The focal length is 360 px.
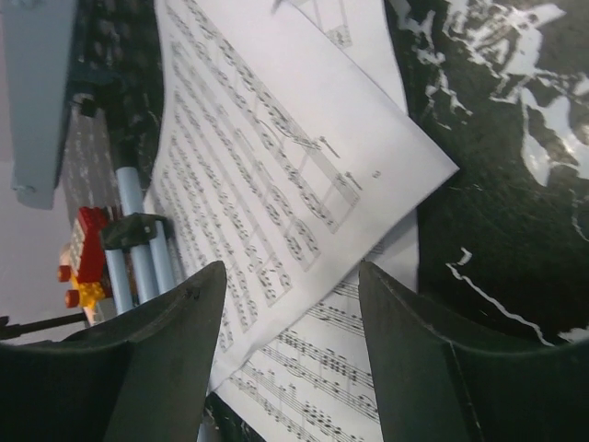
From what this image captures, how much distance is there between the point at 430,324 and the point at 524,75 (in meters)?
0.085

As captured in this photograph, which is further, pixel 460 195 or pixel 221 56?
pixel 221 56

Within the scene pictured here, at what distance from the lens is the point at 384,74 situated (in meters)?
0.147

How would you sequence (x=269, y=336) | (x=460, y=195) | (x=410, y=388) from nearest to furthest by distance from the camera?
(x=410, y=388) < (x=460, y=195) < (x=269, y=336)

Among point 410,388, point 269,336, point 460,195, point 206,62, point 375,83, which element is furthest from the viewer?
point 206,62

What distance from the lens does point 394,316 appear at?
98 millimetres

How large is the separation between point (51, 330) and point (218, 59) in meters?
0.760

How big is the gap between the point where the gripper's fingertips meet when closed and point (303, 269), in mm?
47

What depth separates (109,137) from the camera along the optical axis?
0.361m

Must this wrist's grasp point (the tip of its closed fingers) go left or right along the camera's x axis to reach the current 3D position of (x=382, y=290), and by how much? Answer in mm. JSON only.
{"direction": "right", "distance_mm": 28}

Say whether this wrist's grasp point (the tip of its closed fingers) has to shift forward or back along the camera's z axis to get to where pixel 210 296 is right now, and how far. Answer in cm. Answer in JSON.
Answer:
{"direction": "back", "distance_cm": 2.5}

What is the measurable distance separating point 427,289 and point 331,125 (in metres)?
0.084

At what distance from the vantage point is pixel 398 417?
3.74 inches

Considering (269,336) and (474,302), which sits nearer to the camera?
(474,302)

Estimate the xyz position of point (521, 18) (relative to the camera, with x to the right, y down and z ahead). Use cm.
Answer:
(7.0, -6.3, 11.0)

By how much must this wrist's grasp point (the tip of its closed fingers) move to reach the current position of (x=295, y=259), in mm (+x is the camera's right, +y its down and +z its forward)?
(2, -1, 50)

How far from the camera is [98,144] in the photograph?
0.541 meters

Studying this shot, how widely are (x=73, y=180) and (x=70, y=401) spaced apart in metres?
0.809

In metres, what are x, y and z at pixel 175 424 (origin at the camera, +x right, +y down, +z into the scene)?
(-0.030, 0.050, 0.089)

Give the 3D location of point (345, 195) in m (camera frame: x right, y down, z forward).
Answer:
(0.023, -0.013, 0.166)

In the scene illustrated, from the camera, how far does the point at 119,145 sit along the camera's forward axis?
1.146 ft

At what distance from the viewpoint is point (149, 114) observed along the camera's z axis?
1.190 feet

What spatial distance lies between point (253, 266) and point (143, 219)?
0.467 feet

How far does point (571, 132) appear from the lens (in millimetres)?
103

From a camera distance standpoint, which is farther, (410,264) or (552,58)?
(410,264)

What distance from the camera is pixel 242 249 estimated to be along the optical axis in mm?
244

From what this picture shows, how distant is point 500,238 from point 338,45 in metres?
0.107
